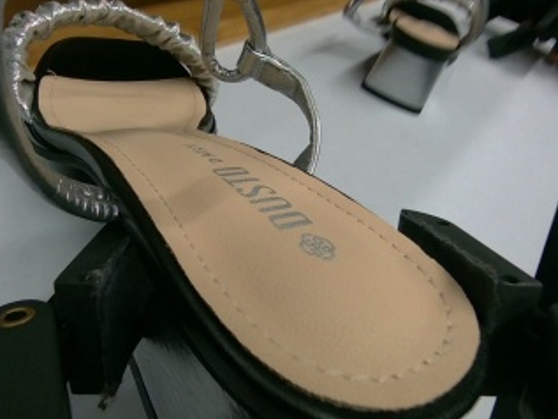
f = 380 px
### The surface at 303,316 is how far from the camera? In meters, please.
Estimated at 0.062 meters.

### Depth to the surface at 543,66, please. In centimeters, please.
46.9 centimeters.

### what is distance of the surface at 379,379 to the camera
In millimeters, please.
About 55 millimeters.

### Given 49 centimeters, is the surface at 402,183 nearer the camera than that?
Yes

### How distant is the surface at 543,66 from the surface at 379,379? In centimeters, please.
Best guess: 53.9 centimeters.

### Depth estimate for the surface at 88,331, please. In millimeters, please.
62 millimeters, roughly.

